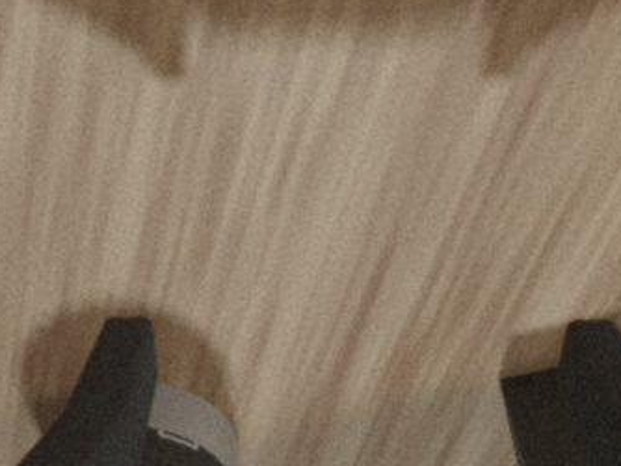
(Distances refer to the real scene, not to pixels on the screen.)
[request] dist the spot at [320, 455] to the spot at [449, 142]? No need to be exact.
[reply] About 10 cm apart.
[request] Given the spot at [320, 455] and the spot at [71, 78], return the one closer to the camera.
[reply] Should be the spot at [71, 78].
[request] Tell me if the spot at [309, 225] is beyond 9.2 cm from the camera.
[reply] yes
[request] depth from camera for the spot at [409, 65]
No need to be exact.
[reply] Around 17 cm.
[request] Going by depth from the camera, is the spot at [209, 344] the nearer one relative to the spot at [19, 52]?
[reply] no
